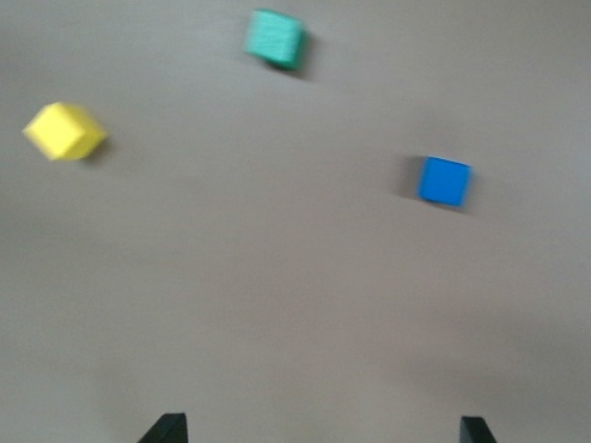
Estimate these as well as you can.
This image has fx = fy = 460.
Which side edge of the image, right or left, would the block located at (65, 132) reach if pushed sideways along the longest route out?

right

If the photo were cut vertically halfway between the cube located at (445, 178) and the block located at (65, 132), would the cube located at (445, 178) be on the left or right piece?

right

